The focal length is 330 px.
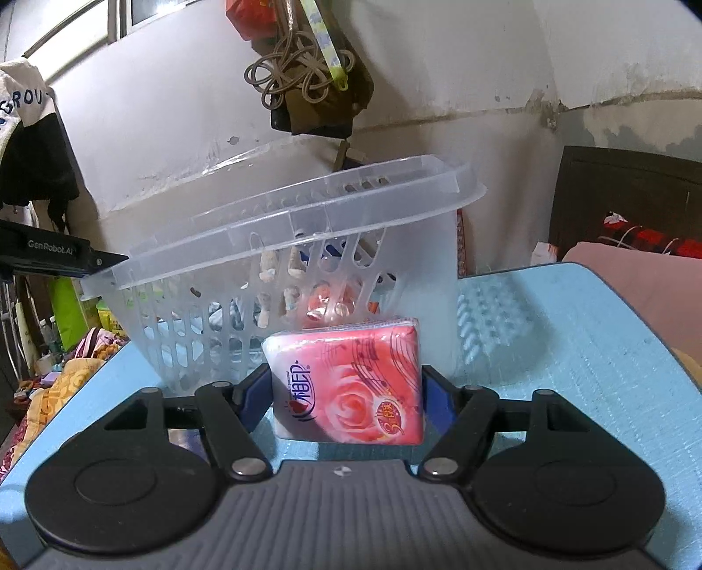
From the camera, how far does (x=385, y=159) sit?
3.261 feet

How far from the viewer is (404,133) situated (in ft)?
3.167

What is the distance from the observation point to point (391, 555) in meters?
0.035

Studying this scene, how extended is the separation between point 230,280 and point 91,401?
0.934ft

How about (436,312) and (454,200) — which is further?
(436,312)

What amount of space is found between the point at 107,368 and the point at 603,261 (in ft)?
3.275

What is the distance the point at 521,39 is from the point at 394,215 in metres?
1.315

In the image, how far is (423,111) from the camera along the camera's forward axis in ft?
3.080

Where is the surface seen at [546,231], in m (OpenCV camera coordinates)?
(0.789, -0.248, 1.108)

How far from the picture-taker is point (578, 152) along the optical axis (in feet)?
2.844

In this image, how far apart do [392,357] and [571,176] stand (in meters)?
1.200

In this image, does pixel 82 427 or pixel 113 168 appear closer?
pixel 82 427

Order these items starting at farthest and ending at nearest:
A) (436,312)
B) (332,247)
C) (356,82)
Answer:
(356,82) → (436,312) → (332,247)

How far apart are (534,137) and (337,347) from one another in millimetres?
1246

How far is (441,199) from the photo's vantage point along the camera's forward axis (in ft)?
0.406

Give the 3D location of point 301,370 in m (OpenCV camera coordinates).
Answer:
(-0.018, 0.031, 0.127)

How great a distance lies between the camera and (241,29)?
678mm

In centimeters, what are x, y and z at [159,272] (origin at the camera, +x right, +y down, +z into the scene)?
(-10.3, -1.2, 15.7)

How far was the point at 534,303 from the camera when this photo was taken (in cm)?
24.9

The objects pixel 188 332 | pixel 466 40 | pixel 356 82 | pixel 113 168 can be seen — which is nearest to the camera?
pixel 188 332

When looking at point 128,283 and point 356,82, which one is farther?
point 356,82

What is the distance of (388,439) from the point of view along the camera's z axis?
0.396 feet

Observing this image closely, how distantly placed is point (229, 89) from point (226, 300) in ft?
3.364
